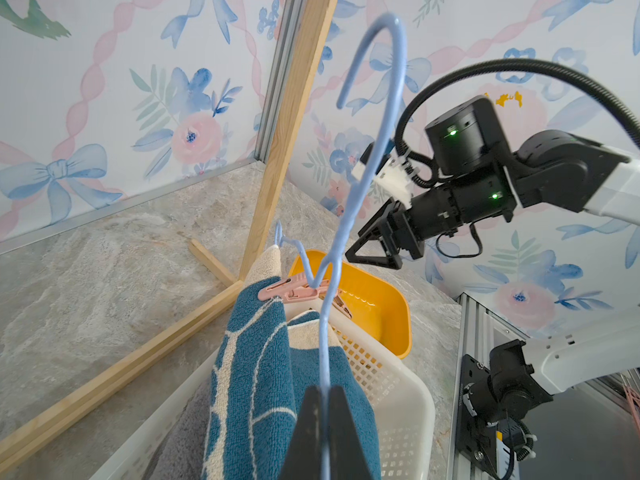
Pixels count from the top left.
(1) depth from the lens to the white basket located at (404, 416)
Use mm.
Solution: 366 mm
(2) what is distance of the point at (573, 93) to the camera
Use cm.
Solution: 49.4 cm
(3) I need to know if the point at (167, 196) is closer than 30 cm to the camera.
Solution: no
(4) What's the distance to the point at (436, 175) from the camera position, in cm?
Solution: 33.5 cm
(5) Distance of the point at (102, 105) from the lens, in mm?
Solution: 443 mm
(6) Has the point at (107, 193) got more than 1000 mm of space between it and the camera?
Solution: no
